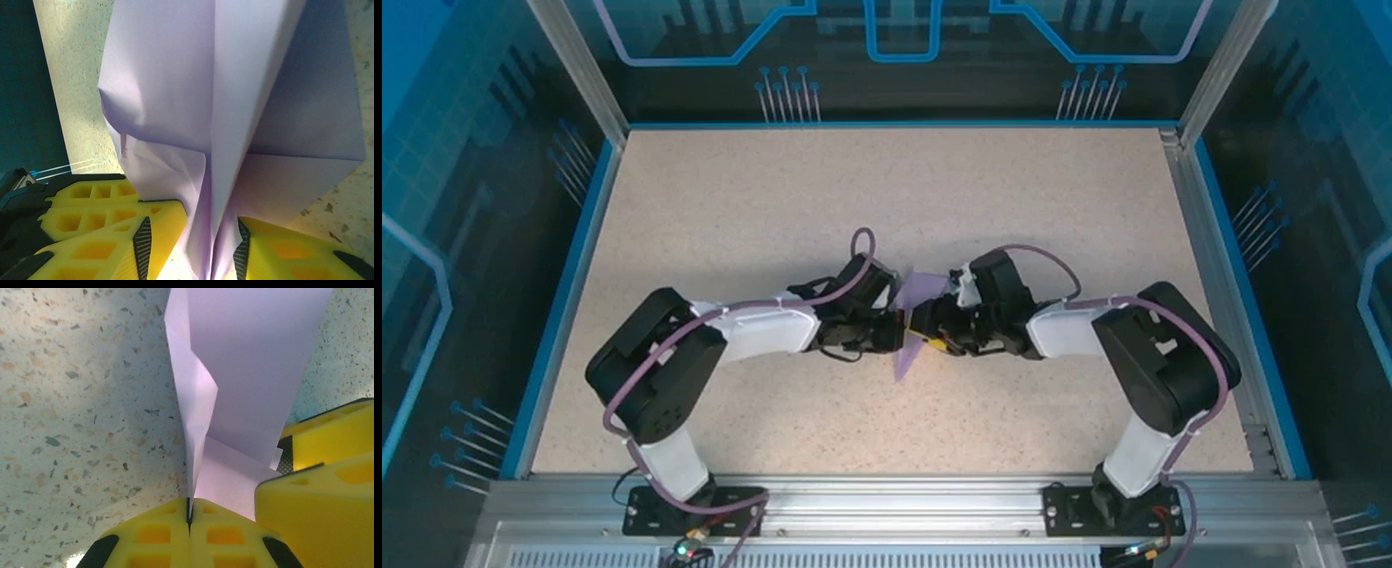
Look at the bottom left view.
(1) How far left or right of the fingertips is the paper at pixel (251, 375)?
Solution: Right by 0.032 m
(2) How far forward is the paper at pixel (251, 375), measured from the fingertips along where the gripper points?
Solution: 0.054 m
